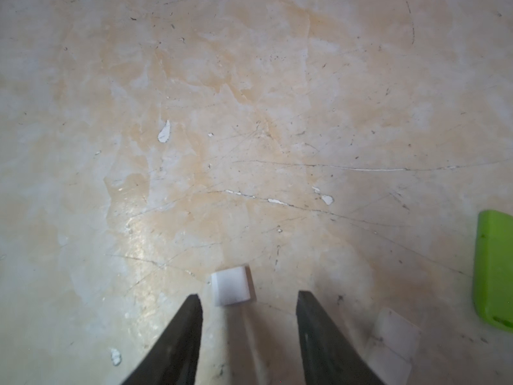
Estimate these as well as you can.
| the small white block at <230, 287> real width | 1.9 cm |
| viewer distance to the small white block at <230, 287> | 11.6 cm |
